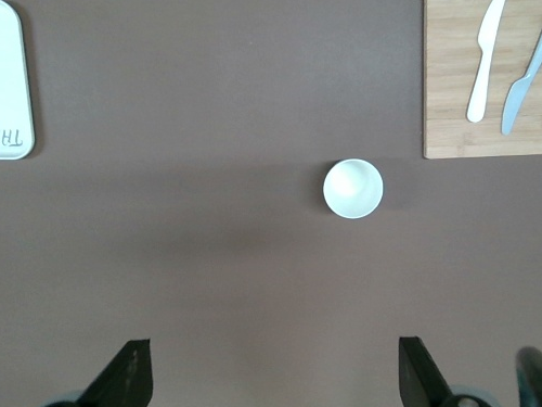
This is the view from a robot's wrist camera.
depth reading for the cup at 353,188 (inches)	24
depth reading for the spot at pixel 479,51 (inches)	21
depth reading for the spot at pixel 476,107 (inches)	22
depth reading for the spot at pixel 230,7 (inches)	22
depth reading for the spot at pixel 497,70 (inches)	21
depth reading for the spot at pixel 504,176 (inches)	23
